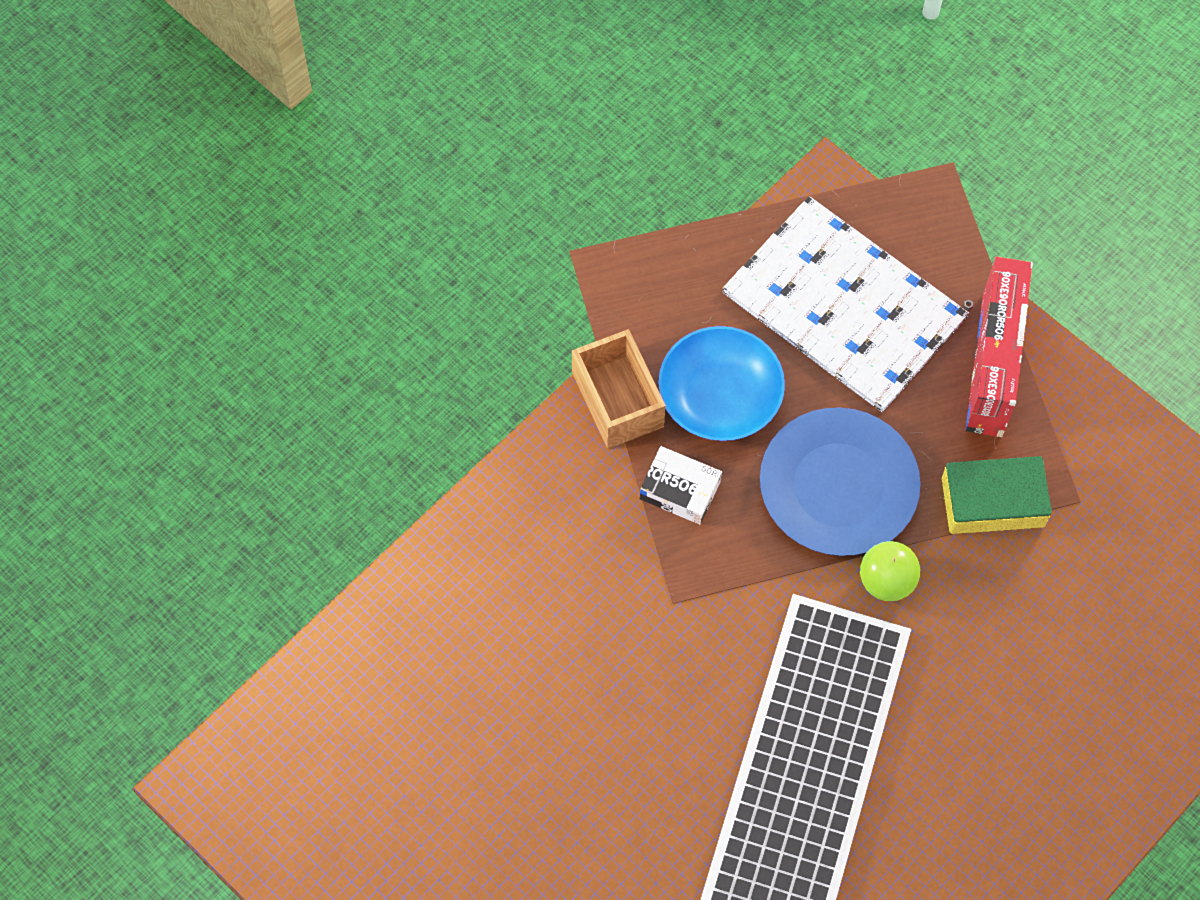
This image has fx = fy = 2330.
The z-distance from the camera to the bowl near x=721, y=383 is 259 centimetres.
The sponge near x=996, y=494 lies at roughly 250 centimetres from the camera.
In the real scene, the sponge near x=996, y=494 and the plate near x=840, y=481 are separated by 17 centimetres, point to point.
